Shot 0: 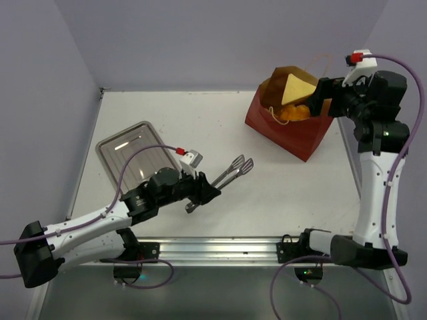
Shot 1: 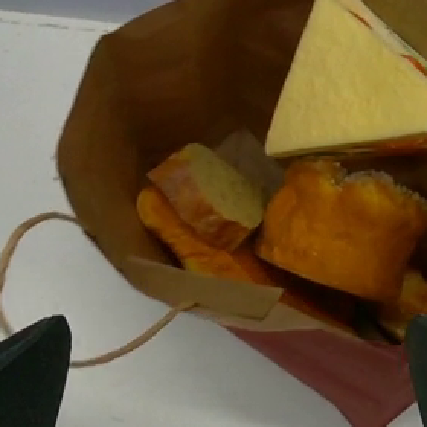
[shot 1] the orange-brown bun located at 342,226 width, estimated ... 110 mm
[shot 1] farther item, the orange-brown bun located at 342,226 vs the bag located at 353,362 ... The orange-brown bun
